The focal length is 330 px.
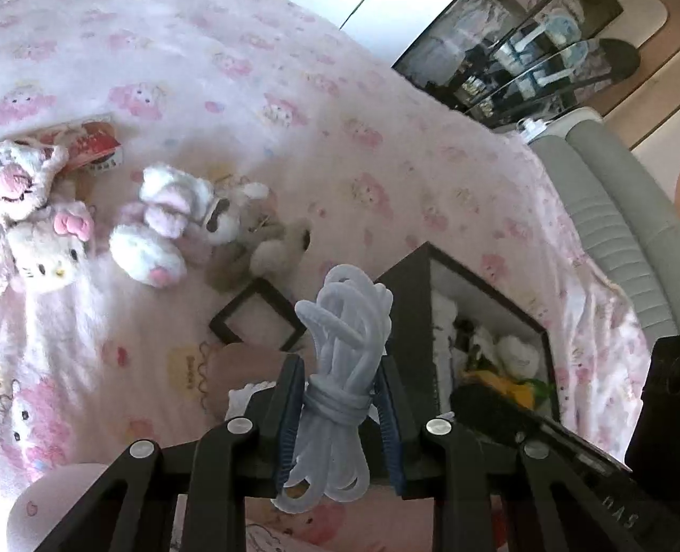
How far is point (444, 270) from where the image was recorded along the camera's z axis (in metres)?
0.371

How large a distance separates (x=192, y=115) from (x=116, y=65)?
16.6 cm

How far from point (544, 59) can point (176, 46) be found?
6.838 feet

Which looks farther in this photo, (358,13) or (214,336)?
(358,13)

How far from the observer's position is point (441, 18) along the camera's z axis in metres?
1.364

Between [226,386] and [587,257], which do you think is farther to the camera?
[587,257]

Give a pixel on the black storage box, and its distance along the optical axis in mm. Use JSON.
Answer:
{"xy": [411, 317], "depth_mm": 305}

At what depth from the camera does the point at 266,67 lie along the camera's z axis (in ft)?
1.732

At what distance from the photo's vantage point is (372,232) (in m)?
0.454

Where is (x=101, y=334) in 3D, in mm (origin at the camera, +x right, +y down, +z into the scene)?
(-189, 45, 206)

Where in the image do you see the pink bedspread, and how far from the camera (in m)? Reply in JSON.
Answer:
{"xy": [242, 93], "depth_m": 0.448}

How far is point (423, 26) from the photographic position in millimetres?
1411

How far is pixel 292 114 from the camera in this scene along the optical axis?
49.0 centimetres

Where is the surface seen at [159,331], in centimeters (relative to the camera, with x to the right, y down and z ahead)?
(-14.9, 4.5, 23.8)

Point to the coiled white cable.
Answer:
[343,354]

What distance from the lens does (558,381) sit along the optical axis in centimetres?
45.2

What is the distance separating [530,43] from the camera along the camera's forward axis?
135.6 cm

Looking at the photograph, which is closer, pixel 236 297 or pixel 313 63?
pixel 236 297

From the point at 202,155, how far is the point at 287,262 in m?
0.183

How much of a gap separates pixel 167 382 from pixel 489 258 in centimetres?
61.4
